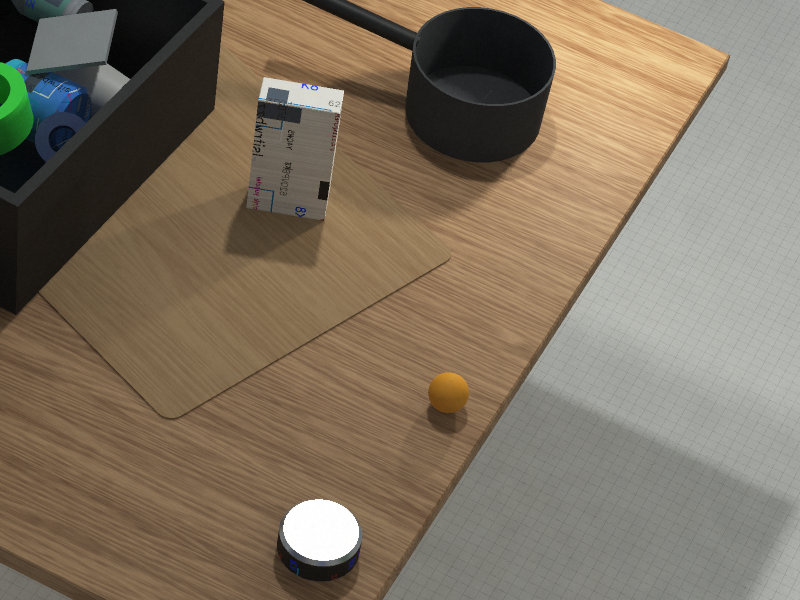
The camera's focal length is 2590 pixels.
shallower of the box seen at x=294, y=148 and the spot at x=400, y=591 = The box seen at x=294, y=148.
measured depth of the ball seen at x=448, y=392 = 2.8 metres.
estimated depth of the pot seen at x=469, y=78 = 3.2 metres.
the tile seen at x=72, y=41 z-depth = 2.9 metres.
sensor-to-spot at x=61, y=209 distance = 2.8 metres.
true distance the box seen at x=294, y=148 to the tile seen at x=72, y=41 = 0.3 metres.
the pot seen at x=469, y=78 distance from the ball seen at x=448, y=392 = 0.5 metres.
